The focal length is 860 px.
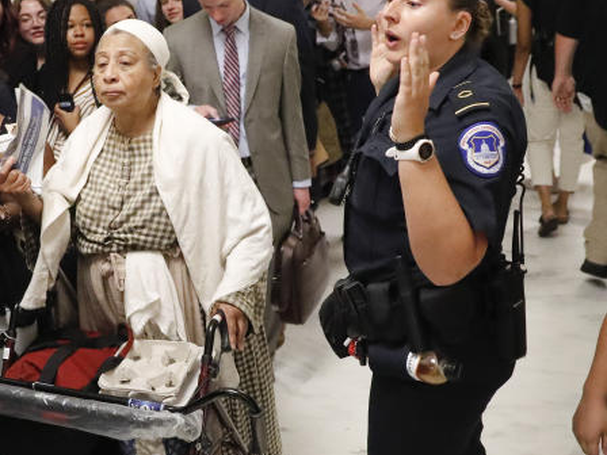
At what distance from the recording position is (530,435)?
3554mm

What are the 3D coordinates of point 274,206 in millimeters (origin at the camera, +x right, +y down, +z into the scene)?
(-141, -98, 4060)

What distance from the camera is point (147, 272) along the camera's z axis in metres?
2.70

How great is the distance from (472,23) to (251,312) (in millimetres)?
1077

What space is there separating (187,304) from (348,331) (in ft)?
2.79

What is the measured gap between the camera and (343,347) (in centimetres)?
225

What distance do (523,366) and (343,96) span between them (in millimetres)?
2463

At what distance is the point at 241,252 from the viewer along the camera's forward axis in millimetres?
2698

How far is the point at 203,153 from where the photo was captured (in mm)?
2731

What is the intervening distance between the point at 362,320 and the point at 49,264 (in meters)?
1.19

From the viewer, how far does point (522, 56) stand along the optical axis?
5405 mm

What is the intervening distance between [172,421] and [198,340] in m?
0.63

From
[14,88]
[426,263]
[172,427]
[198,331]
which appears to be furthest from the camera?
[14,88]

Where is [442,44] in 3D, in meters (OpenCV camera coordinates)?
(0.31, -0.42, 2.04)

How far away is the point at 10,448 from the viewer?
2.47m

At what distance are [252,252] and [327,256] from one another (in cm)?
192

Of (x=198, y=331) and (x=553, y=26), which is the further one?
(x=553, y=26)

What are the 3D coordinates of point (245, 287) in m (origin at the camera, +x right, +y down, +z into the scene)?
(-0.18, 0.19, 2.64)

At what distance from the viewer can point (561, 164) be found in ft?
17.7

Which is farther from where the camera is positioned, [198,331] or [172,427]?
[198,331]

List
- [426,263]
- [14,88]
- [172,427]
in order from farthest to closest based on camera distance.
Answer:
[14,88], [172,427], [426,263]

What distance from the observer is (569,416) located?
144 inches

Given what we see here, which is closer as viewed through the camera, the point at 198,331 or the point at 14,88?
the point at 198,331
